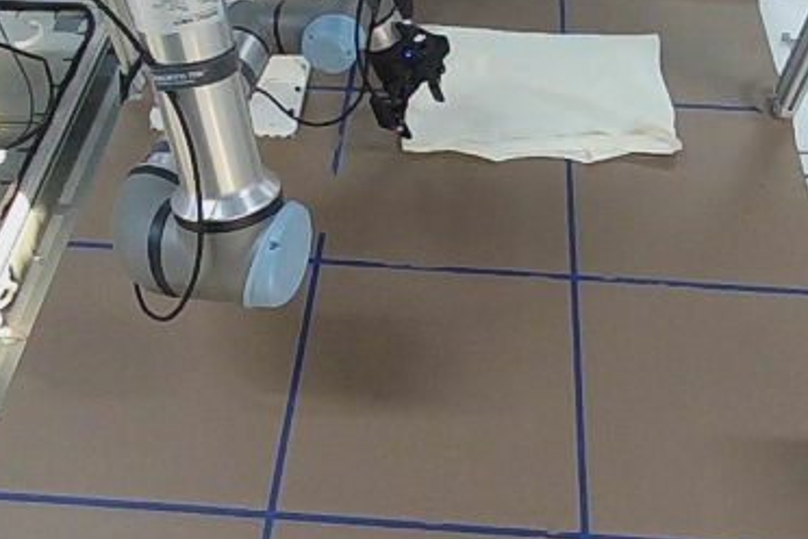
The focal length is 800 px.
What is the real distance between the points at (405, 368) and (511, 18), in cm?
83.2
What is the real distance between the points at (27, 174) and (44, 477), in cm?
152.4
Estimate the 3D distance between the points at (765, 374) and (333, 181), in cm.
73.6
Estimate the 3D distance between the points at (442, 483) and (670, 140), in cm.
73.5
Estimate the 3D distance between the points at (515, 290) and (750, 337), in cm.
34.9
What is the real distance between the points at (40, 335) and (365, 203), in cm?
53.1
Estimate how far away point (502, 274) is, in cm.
123.5
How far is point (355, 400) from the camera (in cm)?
111.2
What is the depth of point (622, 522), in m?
1.014
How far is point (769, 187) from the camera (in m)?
1.342
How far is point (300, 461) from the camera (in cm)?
106.1
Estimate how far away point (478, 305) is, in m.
1.203
